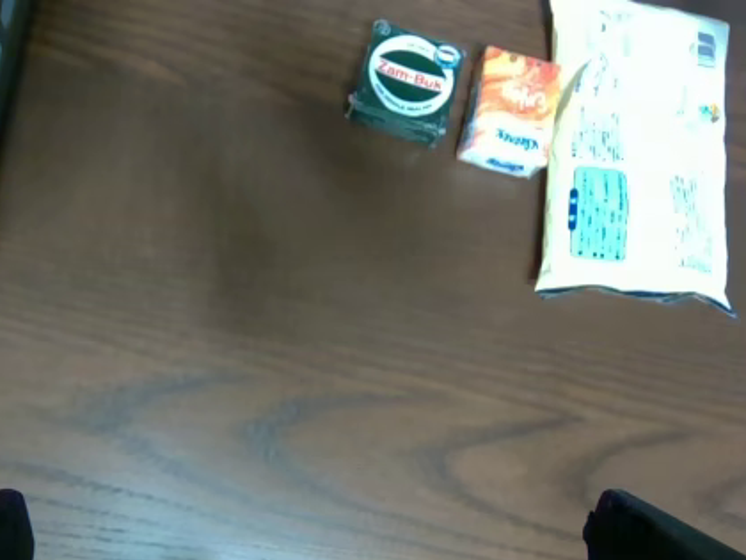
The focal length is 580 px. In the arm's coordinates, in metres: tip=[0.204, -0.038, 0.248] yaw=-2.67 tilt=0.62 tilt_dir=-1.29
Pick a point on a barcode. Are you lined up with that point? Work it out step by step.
Barcode: at (704, 47)
Going straight down, the gripper lands at: (244, 442)
Offset right in the image: about 0.294 m
Offset up in the image: about 0.258 m
Image right, in the arm's axes = (cos(yaw), sin(yaw)) = (cos(-2.67), sin(-2.67)) = (-0.891, -0.454)
Image up, in the arm's axes = (-sin(yaw), cos(yaw)) = (0.454, -0.891)
Move = offset right * image right + offset up * image up = 0.294 * (-0.891, -0.454) + 0.258 * (0.454, -0.891) = (-0.145, -0.363) m
New position = tip + move = (0.204, -0.038) + (-0.145, -0.363) = (0.059, -0.401) m
Length of the move = sqrt((-0.145)^2 + (-0.363)^2) = 0.391 m
Lined up (within 0.02 m)? 0.391 >= 0.02, so no
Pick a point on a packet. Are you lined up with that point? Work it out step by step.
Packet: at (638, 153)
Going straight down, the gripper lands at: (244, 442)
Offset right in the image: about 0.243 m
Offset up in the image: about 0.181 m
Image right, in the arm's axes = (cos(yaw), sin(yaw)) = (cos(-2.67), sin(-2.67)) = (-0.891, -0.454)
Image up, in the arm's axes = (-sin(yaw), cos(yaw)) = (0.454, -0.891)
Move = offset right * image right + offset up * image up = 0.243 * (-0.891, -0.454) + 0.181 * (0.454, -0.891) = (-0.134, -0.272) m
New position = tip + move = (0.204, -0.038) + (-0.134, -0.272) = (0.070, -0.310) m
Length of the move = sqrt((-0.134)^2 + (-0.272)^2) = 0.303 m
Lined up (within 0.02 m)? 0.303 >= 0.02, so no
